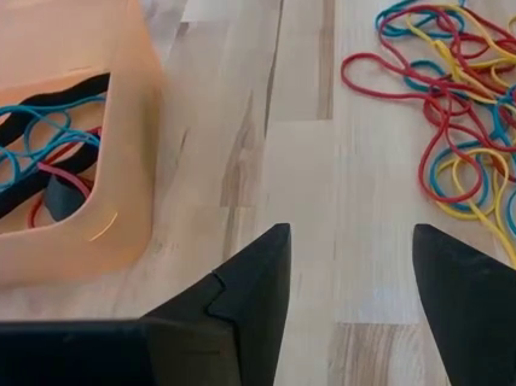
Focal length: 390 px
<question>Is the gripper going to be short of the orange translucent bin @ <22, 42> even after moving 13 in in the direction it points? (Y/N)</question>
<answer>N</answer>
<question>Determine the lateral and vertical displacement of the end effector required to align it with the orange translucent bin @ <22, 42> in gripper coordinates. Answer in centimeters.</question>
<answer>left 22.2, up 4.8</answer>
